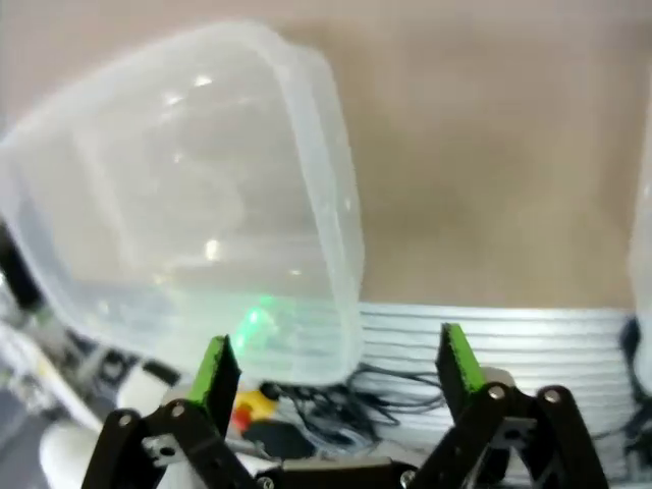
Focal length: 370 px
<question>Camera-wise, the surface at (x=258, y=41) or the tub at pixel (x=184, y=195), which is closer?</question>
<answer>surface at (x=258, y=41)</answer>
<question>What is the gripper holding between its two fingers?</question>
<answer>Nothing, it's empty</answer>
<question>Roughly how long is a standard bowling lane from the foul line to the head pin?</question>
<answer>It is 60 feet, or about 18.3 metres, long.</answer>
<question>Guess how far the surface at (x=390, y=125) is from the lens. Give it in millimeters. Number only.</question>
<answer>221</answer>
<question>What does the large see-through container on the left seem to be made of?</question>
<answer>It seems to be made of translucent plastic.</answer>
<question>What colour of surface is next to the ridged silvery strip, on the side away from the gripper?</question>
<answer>A tan or brown surface is next to the ridged silvery strip.</answer>
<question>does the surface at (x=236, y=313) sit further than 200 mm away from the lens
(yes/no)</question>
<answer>Yes.</answer>
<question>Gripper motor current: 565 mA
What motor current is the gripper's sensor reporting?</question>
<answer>The gripper's motor current is 565 mA.</answer>
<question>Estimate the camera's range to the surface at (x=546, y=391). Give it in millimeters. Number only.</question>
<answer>89</answer>
